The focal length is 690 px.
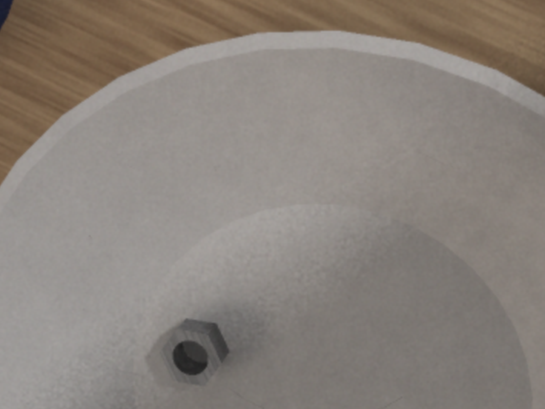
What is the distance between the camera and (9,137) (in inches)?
6.65

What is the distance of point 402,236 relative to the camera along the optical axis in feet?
0.487

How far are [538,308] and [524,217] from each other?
0.022 meters

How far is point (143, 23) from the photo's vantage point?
0.155 metres

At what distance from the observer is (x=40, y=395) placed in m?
0.166

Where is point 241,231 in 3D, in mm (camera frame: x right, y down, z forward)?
(-7, 6, 156)

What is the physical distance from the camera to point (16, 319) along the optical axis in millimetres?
159

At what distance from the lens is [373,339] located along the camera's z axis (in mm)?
155

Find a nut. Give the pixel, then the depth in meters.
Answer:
[188,365], 0.163 meters

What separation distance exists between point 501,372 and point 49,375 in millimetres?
103

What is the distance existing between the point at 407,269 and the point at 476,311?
17 millimetres

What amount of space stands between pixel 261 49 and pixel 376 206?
0.140 ft

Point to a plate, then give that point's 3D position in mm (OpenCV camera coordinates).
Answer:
(327, 275), at (12, 16, 154)

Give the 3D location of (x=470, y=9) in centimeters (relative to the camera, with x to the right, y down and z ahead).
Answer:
(4.0, -4.0, 13.9)

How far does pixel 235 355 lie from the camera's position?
164 mm

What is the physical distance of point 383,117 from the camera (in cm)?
13.2
